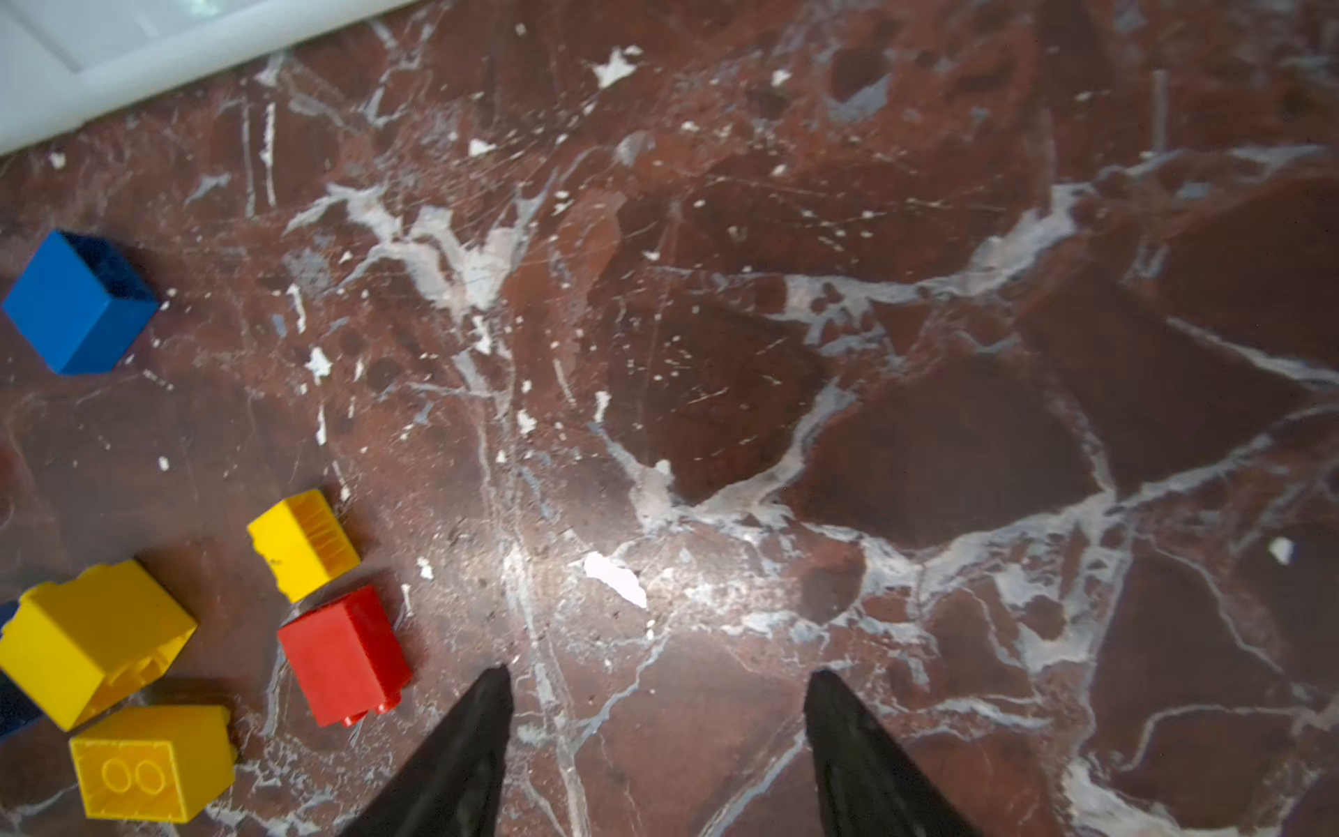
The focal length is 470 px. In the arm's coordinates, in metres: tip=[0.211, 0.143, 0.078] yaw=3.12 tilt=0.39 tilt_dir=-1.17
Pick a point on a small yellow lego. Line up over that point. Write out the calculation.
Small yellow lego: at (155, 757)
Going straight down, the gripper lands at: (681, 550)
Offset right in the picture ≈ -0.200 m
Offset up in the picture ≈ -0.080 m
Picture right, in the arm's axes = (cos(yaw), sin(yaw)) = (cos(3.12), sin(3.12)) = (-1.000, 0.022)
Picture up, in the arm's axes = (-sin(yaw), cos(yaw)) = (-0.022, -1.000)
Move = offset right * picture right + offset up * picture up = -0.200 * (-1.000, 0.022) + (-0.080) * (-0.022, -1.000) = (0.202, 0.076) m
Goal = tip + move = (0.211, 0.143) + (0.202, 0.076) = (0.413, 0.219) m
Distance to move = sqrt(0.202^2 + 0.076^2) = 0.216 m
Lined up already (within 0.02 m)? 0.216 >= 0.02, so no
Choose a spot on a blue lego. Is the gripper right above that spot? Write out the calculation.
Blue lego: at (95, 286)
Going straight down, the gripper lands at: (681, 550)
Offset right in the picture ≈ -0.207 m
Offset up in the picture ≈ 0.087 m
Picture right, in the arm's axes = (cos(yaw), sin(yaw)) = (cos(3.12), sin(3.12)) = (-1.000, 0.022)
Picture up, in the arm's axes = (-sin(yaw), cos(yaw)) = (-0.022, -1.000)
Move = offset right * picture right + offset up * picture up = -0.207 * (-1.000, 0.022) + 0.087 * (-0.022, -1.000) = (0.205, -0.092) m
Goal = tip + move = (0.211, 0.143) + (0.205, -0.092) = (0.416, 0.051) m
Distance to move = sqrt(0.205^2 + (-0.092)^2) = 0.225 m
Lined up (within 0.02 m)? 0.225 >= 0.02, so no
